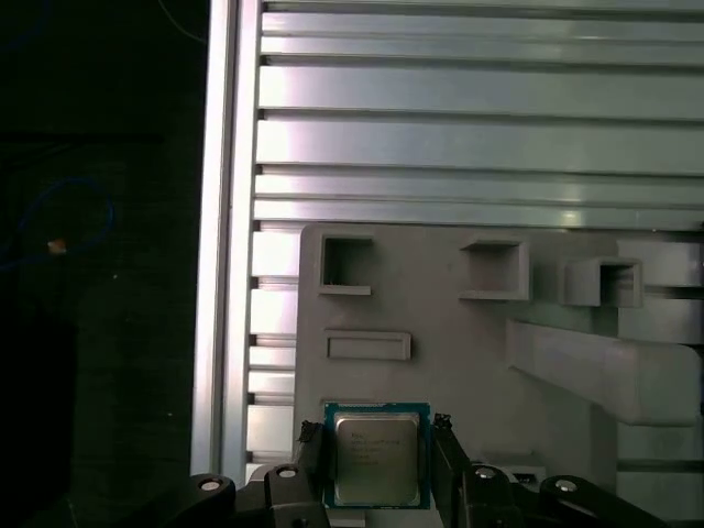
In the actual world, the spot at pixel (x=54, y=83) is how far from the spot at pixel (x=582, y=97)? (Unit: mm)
Looks like 1370 mm.
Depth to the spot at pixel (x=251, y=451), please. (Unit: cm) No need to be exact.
It's 30 cm away.
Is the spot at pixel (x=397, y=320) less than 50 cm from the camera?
Yep.
